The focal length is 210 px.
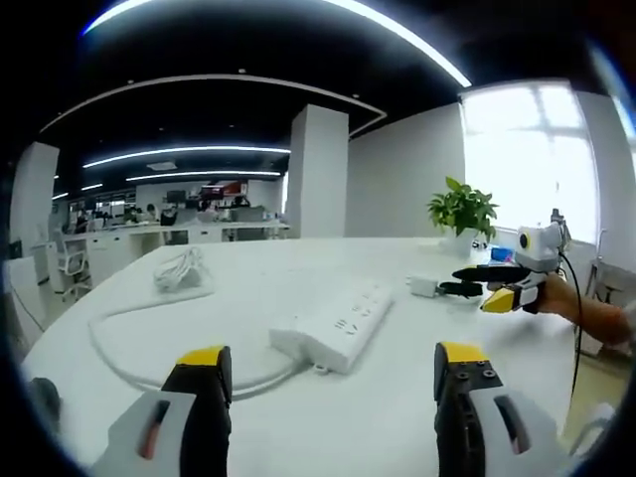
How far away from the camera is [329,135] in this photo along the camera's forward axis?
9.324 feet

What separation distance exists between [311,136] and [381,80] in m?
1.292

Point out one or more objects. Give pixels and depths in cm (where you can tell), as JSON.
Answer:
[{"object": "white bench", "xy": [397, 417], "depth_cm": 11.5}, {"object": "bright window", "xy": [527, 149]}, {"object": "power strip", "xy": [338, 326], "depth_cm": 20.4}, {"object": "potted plant", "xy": [462, 211], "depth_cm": 79.9}]

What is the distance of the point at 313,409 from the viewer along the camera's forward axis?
0.418ft

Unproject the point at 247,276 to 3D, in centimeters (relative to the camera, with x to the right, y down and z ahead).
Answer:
(-17.8, 6.2, 44.8)

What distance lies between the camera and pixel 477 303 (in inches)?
12.27

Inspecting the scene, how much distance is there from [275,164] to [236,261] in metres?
5.242

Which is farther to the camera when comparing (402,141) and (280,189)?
(280,189)

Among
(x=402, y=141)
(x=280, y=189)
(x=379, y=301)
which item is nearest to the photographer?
(x=379, y=301)

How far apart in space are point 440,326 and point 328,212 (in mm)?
2846

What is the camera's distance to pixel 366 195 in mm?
3689

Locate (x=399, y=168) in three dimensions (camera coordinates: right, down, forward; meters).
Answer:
(1.122, -1.241, 2.944)

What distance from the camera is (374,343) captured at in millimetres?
222

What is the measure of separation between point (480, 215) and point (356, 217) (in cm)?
327.4

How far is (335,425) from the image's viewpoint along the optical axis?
11.2 centimetres

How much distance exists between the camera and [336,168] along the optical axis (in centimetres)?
297.4

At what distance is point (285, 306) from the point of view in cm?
31.4

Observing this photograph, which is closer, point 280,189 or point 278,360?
point 278,360
